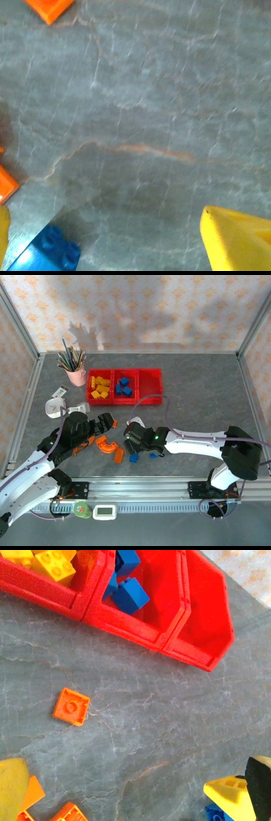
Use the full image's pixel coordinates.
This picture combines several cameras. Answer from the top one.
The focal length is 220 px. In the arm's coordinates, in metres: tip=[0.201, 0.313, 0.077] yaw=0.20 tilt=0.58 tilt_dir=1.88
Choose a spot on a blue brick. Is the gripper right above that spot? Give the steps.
Blue brick: at (49, 251)
Going straight down, the gripper lands at: (111, 194)
Gap right in the image ≈ -0.034 m
Gap up in the image ≈ -0.028 m
Image right, in the arm's axes = (cos(yaw), sin(yaw)) = (cos(0.20), sin(0.20)) = (0.980, 0.199)
Image up, in the arm's axes = (-sin(yaw), cos(yaw)) = (-0.199, 0.980)
Move = gap right * image right + gap up * image up = -0.034 * (0.980, 0.199) + (-0.028) * (-0.199, 0.980) = (-0.028, -0.034) m
New position = tip + move = (0.201, 0.313) + (-0.028, -0.034) = (0.173, 0.279) m
Distance to move = sqrt((-0.028)^2 + (-0.034)^2) = 0.044 m
Lined up (within 0.02 m)? 0.044 >= 0.02, so no
